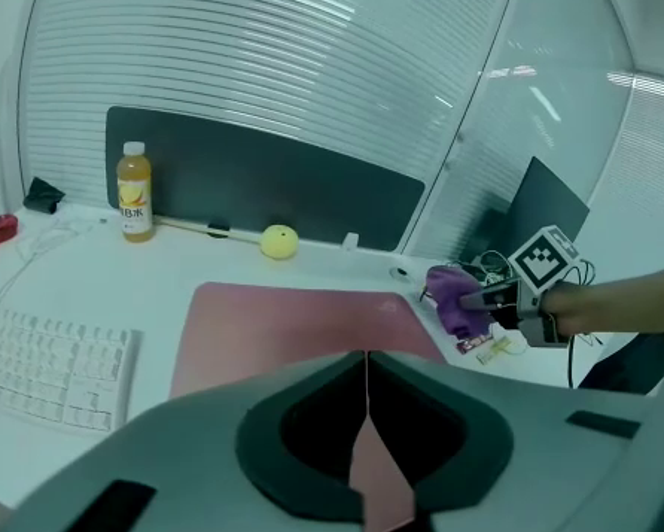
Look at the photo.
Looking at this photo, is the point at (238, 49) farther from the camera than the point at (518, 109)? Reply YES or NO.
NO
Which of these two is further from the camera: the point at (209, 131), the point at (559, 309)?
the point at (209, 131)
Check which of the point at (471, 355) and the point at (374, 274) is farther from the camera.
the point at (374, 274)
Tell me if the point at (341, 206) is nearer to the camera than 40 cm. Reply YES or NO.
NO
